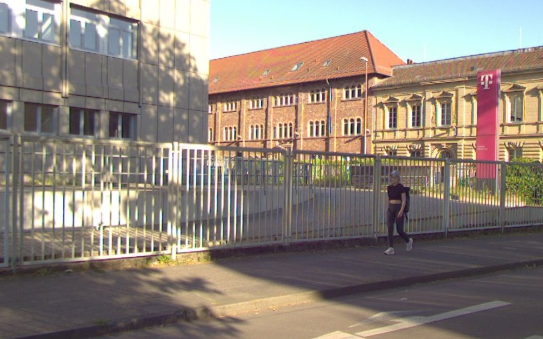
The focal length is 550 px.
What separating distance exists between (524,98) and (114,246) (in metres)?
42.1

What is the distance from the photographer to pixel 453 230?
1380 cm

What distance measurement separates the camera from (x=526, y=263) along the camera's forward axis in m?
10.9

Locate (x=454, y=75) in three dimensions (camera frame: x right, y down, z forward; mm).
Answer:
(16067, -7904, 48381)

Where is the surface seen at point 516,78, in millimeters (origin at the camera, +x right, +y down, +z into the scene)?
(20002, -7203, 45181)

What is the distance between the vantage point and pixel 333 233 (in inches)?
476

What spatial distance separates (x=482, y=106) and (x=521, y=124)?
20.8m

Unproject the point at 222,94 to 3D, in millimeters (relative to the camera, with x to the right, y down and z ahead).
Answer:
(-6233, -9067, 69645)

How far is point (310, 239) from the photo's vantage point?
1117 centimetres

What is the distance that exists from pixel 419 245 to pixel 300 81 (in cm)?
5007

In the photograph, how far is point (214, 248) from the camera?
32.3ft

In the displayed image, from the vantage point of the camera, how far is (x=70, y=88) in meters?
29.2

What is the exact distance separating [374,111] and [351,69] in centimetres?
503

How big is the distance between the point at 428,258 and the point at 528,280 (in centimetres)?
183

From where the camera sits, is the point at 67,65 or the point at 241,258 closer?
the point at 241,258

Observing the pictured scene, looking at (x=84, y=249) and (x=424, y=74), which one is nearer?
(x=84, y=249)

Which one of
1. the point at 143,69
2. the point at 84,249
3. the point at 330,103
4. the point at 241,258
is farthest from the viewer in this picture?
the point at 330,103

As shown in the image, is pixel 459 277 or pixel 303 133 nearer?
pixel 459 277

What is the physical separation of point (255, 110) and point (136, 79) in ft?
111

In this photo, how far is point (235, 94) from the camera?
6800 cm

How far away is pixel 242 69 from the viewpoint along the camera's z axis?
70.9m

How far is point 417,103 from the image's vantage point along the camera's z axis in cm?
5154

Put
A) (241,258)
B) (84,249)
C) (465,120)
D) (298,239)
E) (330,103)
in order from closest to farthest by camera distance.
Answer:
(84,249), (241,258), (298,239), (465,120), (330,103)
